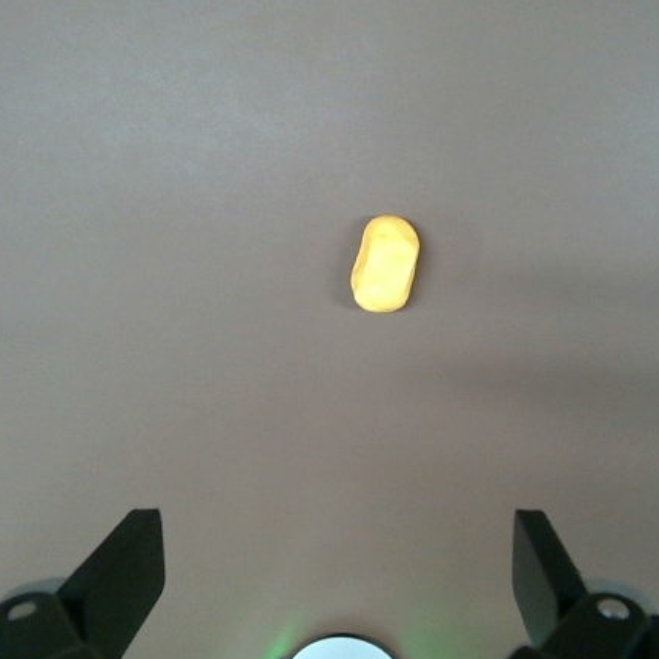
1. Work out how far left or right the potato is from the claw. Give it in m.
right 0.019 metres
2. Up or down, and how much, to bring the fingers in line with the potato in the wrist camera picture?
a: up 0.082 metres
b: down 0.082 metres
a
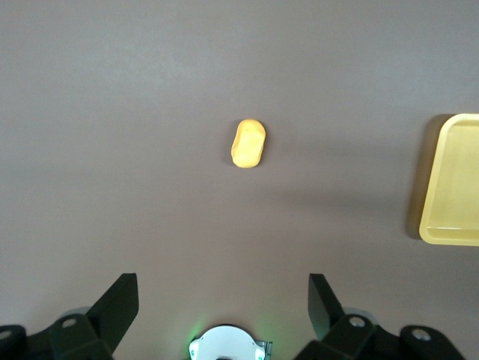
3. Work out how far left or right the potato is from the claw.
a: left 0.023 metres
b: right 0.023 metres
b
4. Up or down, and how much, to bring the fingers in line with the potato in the wrist camera picture?
a: up 0.100 metres
b: down 0.100 metres
a
